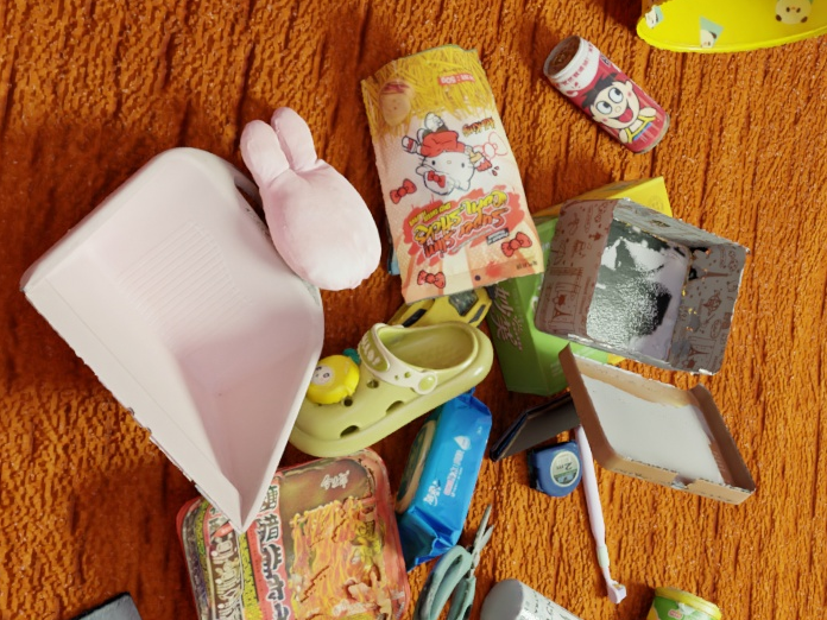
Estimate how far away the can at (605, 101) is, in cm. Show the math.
Opposite edges: (553, 47), (660, 141)
Physical size: about 14.0 cm
Size in pixels = sqrt((660 - 553)^2 + (141 - 47)^2) = 142 px
Focal length: about 1090 px
Distance = focal length * physical size / size in pixels = 1090 * 14.0 / 142 = 107.5 cm
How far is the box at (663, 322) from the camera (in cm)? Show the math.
Opposite edges: (647, 208), (647, 482)
Physical size: about 24.5 cm
Size in pixels = 482 - 208 = 274 px
Distance = focal length * physical size / size in pixels = 1090 * 24.5 / 274 = 97.5 cm
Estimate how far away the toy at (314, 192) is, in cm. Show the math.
Opposite edges: (273, 112), (359, 284)
Physical size: about 16.0 cm
Size in pixels = sqrt((359 - 273)^2 + (284 - 112)^2) = 192 px
Distance = focal length * physical size / size in pixels = 1090 * 16.0 / 192 = 90.8 cm
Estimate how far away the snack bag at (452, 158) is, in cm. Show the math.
Opposite edges: (419, 52), (475, 288)
Physical size: about 21.1 cm
Size in pixels = sqrt((475 - 419)^2 + (288 - 52)^2) = 243 px
Distance = focal length * physical size / size in pixels = 1090 * 21.1 / 243 = 94.6 cm
